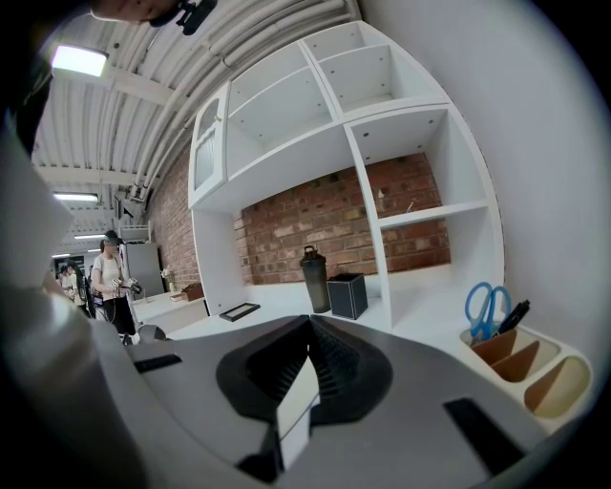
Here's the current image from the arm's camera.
Prompt: the depth at point column 418, row 312? No need to be exact. Tell me briefly.
Response: I'd say 30cm.

Prompt: How far does point column 216, row 159 sit from point column 189, row 157? No need to be exact. Tell me briefly.
Response: Approximately 137cm.

Prompt: Relative to the camera, is point column 301, row 198 nearer than point column 216, row 159?
Response: No

Prompt: Along the viewing direction, how far away is point column 407, row 206? No need to be exact. Tell me briefly.
Response: Maybe 48cm.

